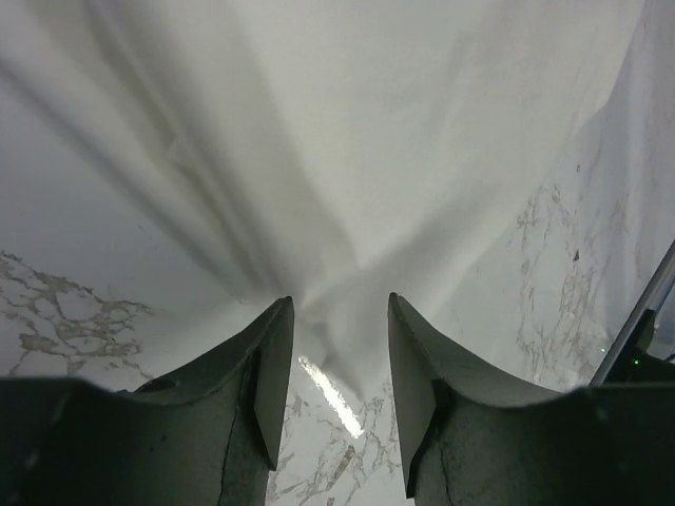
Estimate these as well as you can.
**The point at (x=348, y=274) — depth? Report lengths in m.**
0.19 metres

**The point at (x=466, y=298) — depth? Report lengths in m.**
0.26 metres

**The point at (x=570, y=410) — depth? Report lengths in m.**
0.04 metres

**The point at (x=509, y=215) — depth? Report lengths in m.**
0.28 metres

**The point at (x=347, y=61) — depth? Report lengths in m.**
0.17 metres

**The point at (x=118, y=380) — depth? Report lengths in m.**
0.13 metres

